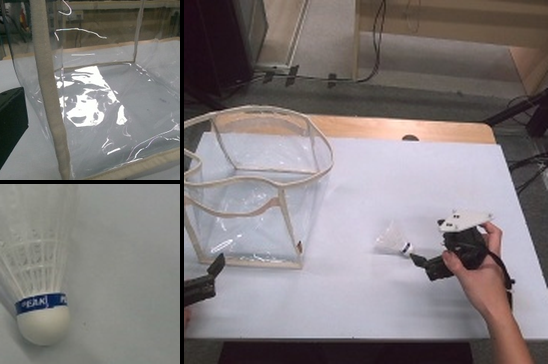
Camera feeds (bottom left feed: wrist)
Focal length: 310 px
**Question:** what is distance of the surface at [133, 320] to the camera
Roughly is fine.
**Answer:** 17 cm.

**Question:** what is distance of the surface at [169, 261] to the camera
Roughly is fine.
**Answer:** 19 cm.

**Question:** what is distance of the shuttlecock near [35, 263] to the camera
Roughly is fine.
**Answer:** 15 cm.

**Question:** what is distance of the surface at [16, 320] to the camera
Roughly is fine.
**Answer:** 16 cm.

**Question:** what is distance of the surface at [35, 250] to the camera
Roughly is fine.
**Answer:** 16 cm.

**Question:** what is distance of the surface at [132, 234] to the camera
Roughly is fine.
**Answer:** 20 cm.

